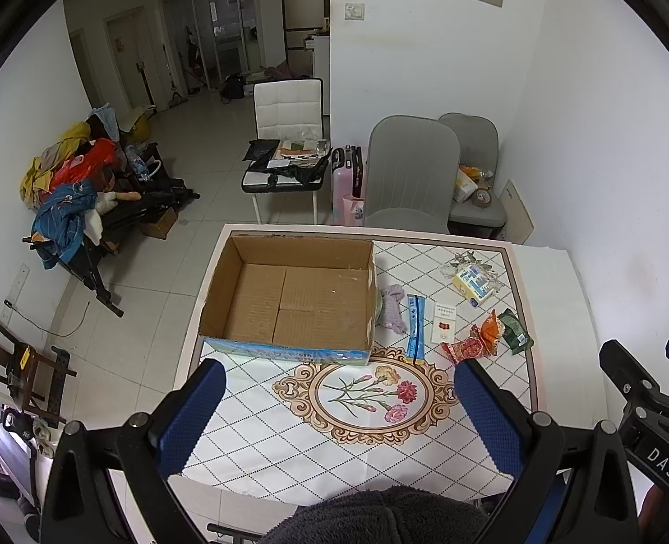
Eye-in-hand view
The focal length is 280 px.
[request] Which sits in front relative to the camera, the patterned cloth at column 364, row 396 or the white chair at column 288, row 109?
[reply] patterned cloth
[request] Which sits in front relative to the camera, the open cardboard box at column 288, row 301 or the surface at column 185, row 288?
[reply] open cardboard box at column 288, row 301
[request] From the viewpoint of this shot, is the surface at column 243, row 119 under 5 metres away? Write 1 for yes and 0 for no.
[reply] 1
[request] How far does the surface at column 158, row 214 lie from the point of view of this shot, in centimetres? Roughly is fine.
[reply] 176
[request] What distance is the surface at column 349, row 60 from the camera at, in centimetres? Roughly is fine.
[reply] 108
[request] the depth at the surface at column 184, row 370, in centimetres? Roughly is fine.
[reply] 57
